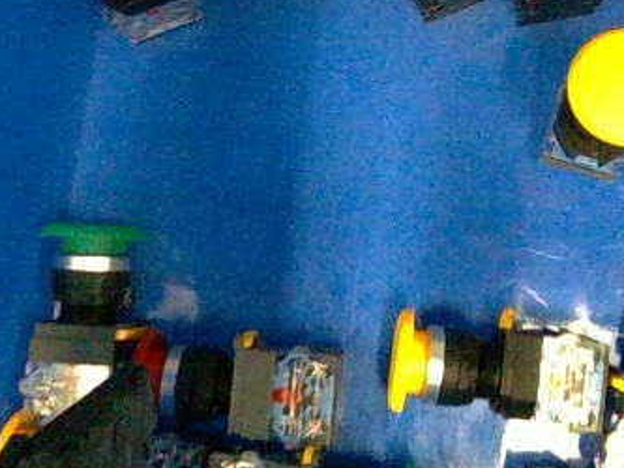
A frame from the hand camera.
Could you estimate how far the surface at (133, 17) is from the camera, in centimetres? Approximately 30.0 centimetres.
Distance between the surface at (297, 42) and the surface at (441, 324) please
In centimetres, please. 13.0 centimetres or so.
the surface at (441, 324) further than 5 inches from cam yes
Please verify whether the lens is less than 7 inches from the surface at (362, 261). no
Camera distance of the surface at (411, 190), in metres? Estimated at 0.296 metres.
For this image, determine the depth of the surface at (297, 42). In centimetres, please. Around 31.1 centimetres.
